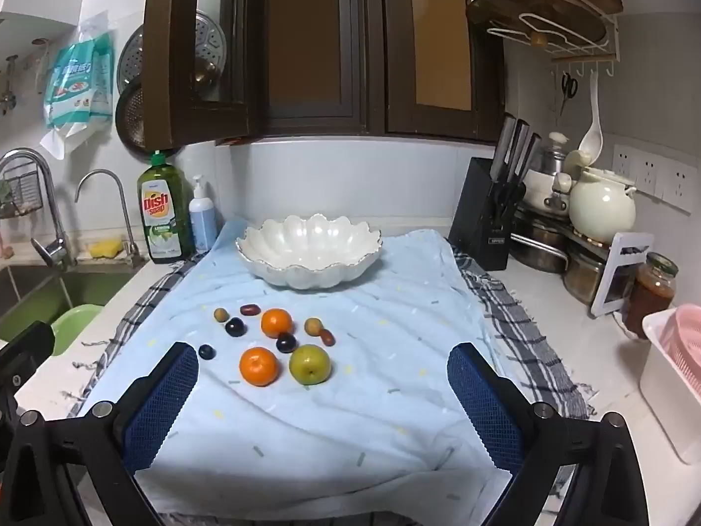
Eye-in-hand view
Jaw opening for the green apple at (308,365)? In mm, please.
Something like 48 mm.
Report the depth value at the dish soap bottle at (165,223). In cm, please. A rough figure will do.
About 61 cm from the camera.
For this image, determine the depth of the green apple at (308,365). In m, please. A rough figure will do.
It's 0.32 m away.
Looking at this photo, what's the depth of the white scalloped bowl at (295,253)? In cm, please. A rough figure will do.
About 67 cm.
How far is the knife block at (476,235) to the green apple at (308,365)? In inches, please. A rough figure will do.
Roughly 18 in.
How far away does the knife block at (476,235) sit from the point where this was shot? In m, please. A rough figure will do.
I'd estimate 0.59 m.
